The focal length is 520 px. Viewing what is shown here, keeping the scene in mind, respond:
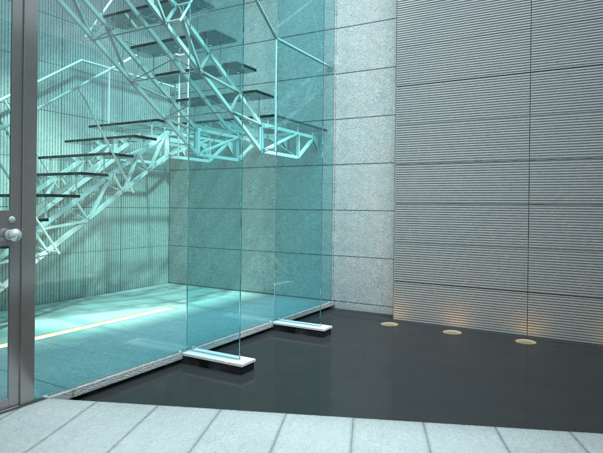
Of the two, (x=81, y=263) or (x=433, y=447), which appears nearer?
(x=433, y=447)

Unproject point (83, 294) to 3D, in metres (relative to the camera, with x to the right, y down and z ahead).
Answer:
(-1.01, 0.40, 2.41)

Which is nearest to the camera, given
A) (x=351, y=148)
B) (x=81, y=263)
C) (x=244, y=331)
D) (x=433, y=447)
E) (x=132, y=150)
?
(x=433, y=447)

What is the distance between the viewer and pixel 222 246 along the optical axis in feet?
9.47

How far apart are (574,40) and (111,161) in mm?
3104

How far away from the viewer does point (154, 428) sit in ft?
6.39

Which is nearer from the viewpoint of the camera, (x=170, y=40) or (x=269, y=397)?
(x=269, y=397)

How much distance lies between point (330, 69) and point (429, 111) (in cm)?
102

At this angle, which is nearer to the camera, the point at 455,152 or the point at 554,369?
the point at 554,369

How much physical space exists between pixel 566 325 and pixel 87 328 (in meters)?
3.04

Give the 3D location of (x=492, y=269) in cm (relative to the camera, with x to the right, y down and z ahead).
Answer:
(139, 44, 381)

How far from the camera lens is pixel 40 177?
2223mm

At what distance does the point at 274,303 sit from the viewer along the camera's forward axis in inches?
151

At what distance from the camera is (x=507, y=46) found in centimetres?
376

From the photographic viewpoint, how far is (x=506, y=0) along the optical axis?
3.77 meters

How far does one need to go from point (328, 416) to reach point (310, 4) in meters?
2.78

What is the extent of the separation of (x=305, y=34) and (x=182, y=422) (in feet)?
8.91

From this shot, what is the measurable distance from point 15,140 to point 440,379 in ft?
7.57

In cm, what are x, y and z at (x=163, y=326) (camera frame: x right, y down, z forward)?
(-75, 65, 286)

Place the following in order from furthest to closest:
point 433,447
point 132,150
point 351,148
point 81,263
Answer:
point 351,148 → point 132,150 → point 81,263 → point 433,447

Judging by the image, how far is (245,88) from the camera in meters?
3.49

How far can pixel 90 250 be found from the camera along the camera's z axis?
244 centimetres

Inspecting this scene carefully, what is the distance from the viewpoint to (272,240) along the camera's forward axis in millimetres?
3803
